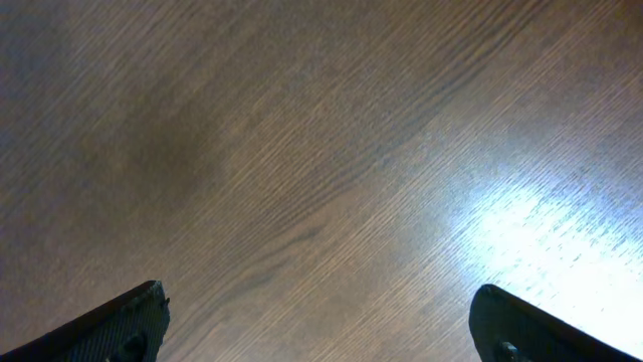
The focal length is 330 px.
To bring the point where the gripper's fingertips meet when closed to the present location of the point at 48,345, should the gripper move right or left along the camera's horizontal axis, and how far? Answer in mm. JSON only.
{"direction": "left", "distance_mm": 48}

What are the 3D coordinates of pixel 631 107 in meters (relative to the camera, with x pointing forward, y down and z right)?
(0.232, -0.052, 0.224)

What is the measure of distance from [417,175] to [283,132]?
102mm

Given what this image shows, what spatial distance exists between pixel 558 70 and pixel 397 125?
120 millimetres

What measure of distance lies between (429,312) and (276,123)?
182 millimetres

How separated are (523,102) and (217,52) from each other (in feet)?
0.728

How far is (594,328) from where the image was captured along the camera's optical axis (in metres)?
0.247

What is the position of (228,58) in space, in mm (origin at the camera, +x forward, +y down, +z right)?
(231, -86, -64)

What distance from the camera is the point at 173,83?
0.234 metres

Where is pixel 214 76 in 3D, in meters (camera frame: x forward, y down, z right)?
(0.233, -0.074, -0.074)

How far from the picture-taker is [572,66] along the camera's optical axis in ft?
0.753

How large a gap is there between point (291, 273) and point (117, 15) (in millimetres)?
224

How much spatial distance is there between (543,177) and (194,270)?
268 millimetres

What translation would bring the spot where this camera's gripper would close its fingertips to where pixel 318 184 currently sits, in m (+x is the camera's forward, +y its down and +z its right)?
(0.144, -0.031, 0.000)

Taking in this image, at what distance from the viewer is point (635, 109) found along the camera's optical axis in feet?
0.761

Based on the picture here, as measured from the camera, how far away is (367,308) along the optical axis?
247mm

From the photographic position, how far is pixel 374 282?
245mm

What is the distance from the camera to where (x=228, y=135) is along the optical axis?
9.30 inches

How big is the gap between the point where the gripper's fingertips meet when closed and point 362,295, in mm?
163

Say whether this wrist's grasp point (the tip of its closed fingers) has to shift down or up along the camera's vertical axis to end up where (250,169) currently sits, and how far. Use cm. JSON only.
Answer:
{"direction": "up", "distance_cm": 4.2}

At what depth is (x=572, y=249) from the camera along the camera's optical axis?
0.242m

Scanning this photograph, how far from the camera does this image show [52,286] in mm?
247
